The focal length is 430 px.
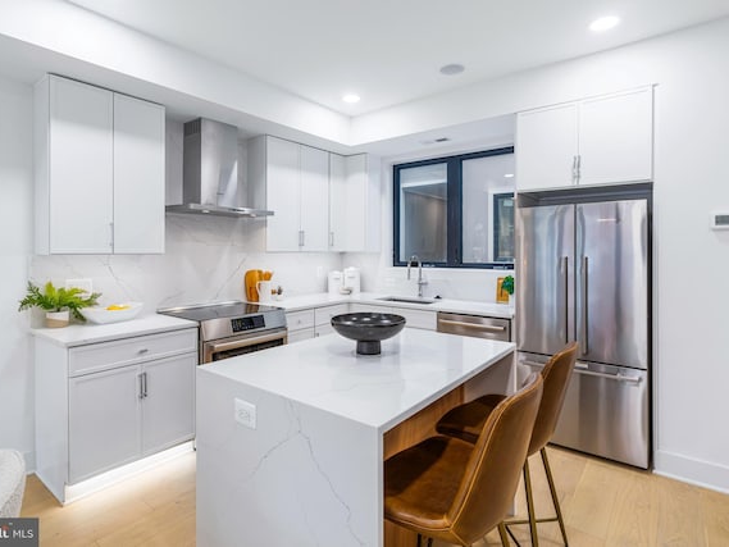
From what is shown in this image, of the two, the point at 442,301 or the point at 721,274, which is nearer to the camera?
the point at 721,274

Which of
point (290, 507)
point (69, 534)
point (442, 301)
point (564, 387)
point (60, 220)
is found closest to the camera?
point (290, 507)

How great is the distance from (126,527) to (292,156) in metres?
3.07

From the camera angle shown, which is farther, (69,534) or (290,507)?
(69,534)

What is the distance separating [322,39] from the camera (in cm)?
278

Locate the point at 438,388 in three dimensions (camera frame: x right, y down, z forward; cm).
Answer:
(26, 41, 154)

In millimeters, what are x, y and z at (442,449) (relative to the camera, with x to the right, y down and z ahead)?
(300, 674, 1668)

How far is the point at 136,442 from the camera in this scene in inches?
105

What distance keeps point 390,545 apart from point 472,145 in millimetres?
3504

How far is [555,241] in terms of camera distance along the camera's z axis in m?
3.02

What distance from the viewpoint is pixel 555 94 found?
3108 millimetres

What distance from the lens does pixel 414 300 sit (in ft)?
14.1

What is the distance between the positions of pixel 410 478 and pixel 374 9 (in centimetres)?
240

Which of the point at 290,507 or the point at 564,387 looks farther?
the point at 564,387

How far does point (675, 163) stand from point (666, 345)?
114 cm

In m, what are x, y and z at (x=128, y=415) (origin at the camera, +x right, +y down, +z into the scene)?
(-1.44, 0.87, 2.64)

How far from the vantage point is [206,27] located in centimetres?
261

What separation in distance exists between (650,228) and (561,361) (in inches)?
66.0

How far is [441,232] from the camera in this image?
14.9 ft

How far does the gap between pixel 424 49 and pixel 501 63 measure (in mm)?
614

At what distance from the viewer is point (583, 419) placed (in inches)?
117

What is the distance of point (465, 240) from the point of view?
14.3 feet

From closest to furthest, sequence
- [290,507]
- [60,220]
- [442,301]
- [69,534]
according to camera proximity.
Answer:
[290,507] → [69,534] → [60,220] → [442,301]
